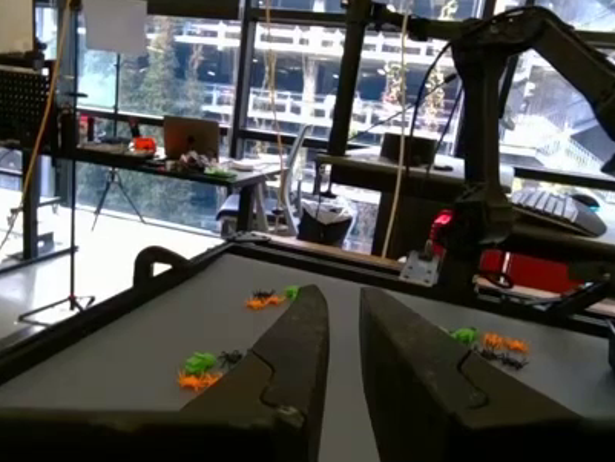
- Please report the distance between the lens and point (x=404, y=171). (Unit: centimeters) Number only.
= 114
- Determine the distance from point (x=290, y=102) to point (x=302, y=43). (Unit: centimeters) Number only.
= 38
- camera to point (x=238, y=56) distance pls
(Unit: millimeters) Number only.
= 3321
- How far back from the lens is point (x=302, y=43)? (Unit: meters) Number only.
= 3.27
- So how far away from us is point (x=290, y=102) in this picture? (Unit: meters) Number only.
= 3.36
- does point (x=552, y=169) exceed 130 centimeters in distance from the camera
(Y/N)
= Y
